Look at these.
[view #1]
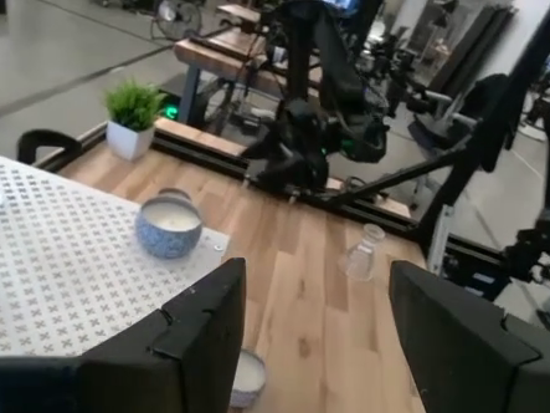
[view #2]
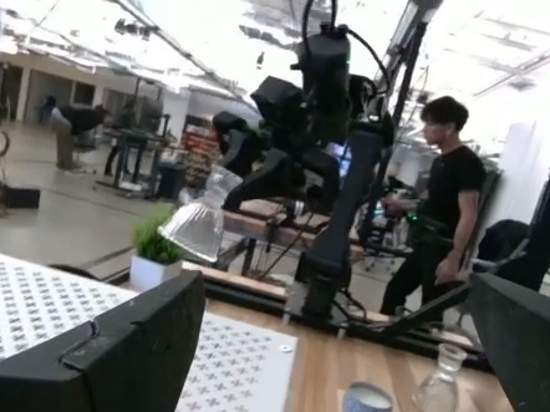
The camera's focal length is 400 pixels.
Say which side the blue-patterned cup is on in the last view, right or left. right
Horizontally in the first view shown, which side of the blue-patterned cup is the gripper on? right
